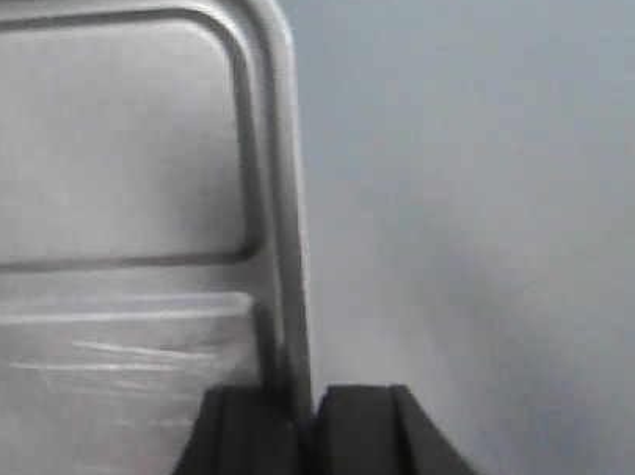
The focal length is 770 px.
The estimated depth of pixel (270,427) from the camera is 9.6 cm.
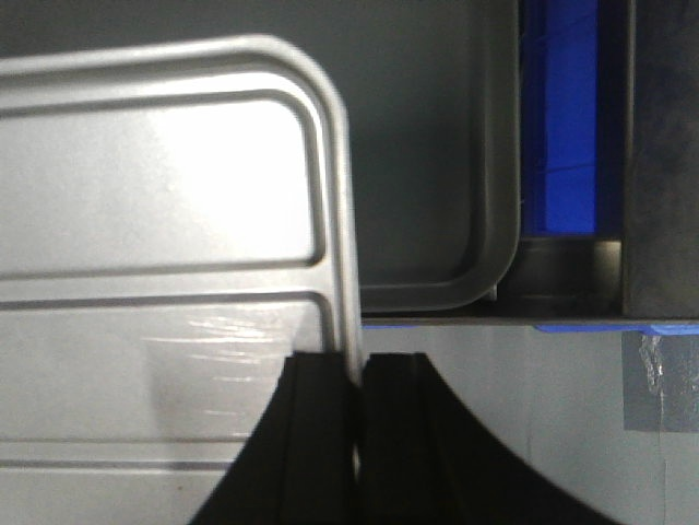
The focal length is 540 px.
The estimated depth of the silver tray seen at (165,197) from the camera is 13.0 cm.
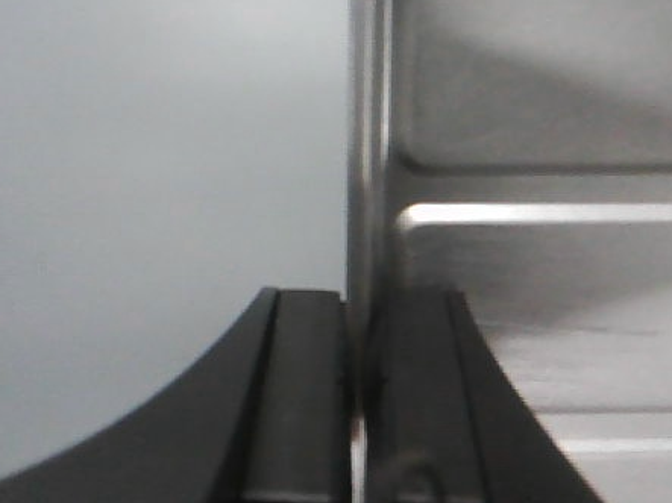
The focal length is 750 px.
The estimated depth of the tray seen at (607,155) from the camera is 12.8 cm.
